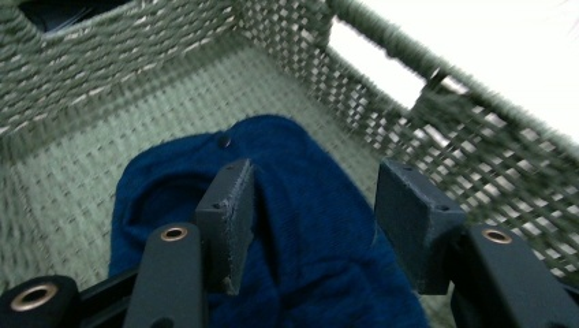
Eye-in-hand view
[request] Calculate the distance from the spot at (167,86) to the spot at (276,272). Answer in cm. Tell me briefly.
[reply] Somewhere around 21.9 cm.
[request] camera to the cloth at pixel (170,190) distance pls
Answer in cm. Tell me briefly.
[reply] Approximately 20.3 cm.
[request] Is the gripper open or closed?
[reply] It's open.
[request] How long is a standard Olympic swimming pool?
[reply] An Olympic swimming pool is 50 meters long.
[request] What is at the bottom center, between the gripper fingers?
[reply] It is a dark blue piece of fabric.
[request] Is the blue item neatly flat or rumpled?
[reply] It is rumpled, with visible folds.
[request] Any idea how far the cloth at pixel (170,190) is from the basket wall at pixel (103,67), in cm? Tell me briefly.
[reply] Straight line: 16.1 cm.
